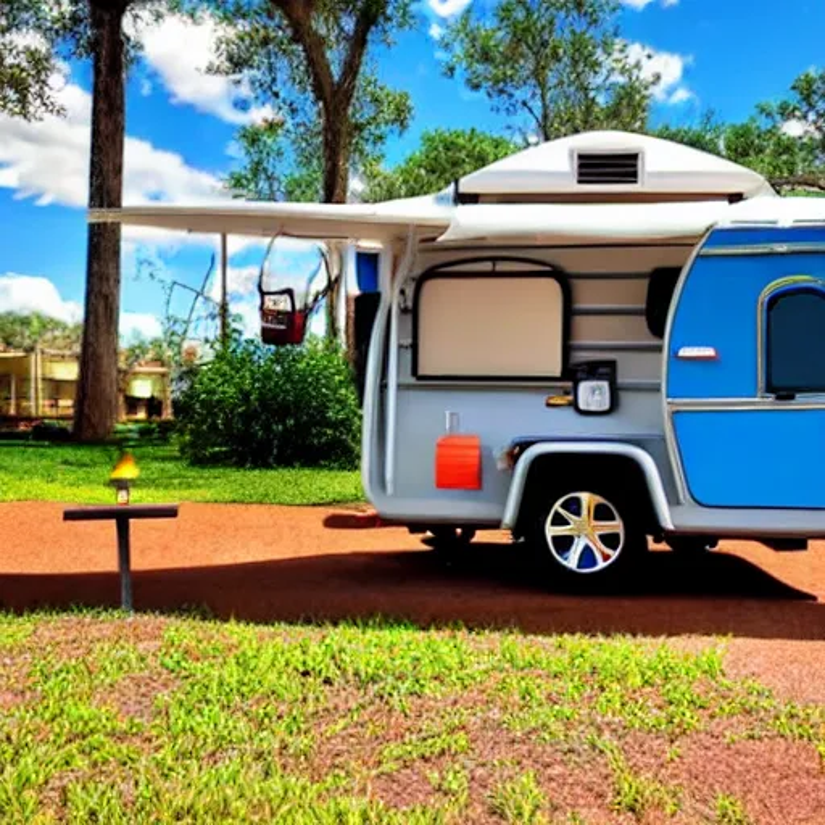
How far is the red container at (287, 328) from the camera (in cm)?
839.8
